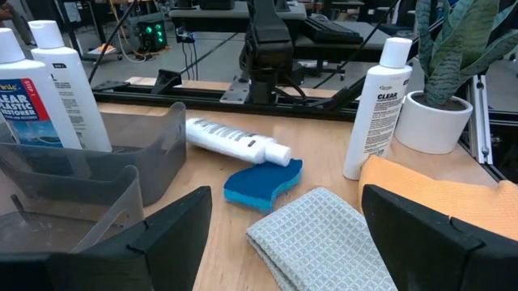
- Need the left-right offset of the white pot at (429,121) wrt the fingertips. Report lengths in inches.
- Right 9.7 in.
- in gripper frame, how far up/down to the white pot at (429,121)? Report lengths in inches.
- Down 1.7 in.
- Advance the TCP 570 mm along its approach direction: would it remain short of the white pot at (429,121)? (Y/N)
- N.
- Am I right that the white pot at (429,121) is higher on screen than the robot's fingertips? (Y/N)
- Y.
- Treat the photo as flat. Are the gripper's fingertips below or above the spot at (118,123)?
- Below.
